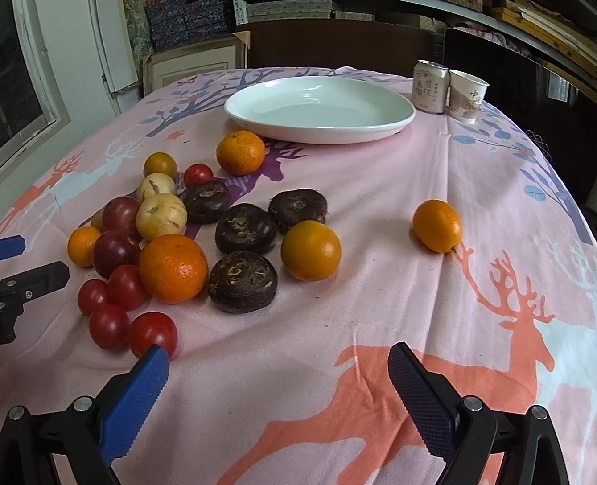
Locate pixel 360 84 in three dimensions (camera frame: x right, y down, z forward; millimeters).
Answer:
(108, -272, 406)

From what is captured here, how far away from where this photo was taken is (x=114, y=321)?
0.441 ft

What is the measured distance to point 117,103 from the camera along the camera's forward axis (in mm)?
1144

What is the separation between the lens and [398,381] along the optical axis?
96 millimetres

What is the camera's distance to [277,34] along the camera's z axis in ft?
3.285

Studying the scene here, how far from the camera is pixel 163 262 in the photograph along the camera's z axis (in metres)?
0.147

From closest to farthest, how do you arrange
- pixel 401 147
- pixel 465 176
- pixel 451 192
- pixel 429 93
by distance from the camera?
pixel 451 192
pixel 465 176
pixel 401 147
pixel 429 93

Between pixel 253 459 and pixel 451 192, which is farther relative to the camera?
pixel 451 192

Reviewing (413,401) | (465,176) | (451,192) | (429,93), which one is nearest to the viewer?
(413,401)

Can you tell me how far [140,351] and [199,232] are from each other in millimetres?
113

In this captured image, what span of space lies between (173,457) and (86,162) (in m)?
0.440

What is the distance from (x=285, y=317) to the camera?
0.158m

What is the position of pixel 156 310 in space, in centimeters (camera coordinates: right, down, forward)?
(-9.5, 4.5, 16.3)

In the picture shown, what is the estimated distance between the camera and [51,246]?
0.213m

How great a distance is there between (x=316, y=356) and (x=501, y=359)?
0.122m

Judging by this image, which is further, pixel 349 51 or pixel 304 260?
pixel 349 51

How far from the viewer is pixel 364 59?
38.76 inches

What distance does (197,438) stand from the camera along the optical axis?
0.343 ft

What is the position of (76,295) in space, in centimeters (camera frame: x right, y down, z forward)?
(-18.3, 4.0, 17.0)

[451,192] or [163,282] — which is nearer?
[163,282]

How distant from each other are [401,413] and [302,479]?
0.196 ft

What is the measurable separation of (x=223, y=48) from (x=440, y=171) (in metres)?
1.263

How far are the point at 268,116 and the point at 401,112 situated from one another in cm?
18.8
